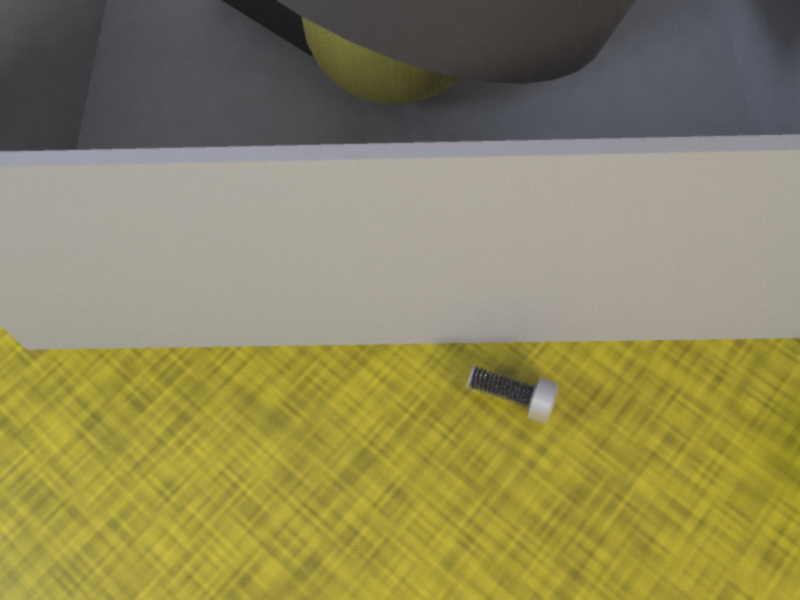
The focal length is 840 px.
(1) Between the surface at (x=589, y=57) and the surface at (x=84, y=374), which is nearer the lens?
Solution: the surface at (x=589, y=57)
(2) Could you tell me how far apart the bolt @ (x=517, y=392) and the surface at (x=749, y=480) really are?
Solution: 8.6 centimetres
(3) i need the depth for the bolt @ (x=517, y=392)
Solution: 29.9 centimetres
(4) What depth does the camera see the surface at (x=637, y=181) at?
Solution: 22.2 centimetres
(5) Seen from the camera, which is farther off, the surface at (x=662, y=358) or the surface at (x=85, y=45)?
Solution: the surface at (x=85, y=45)
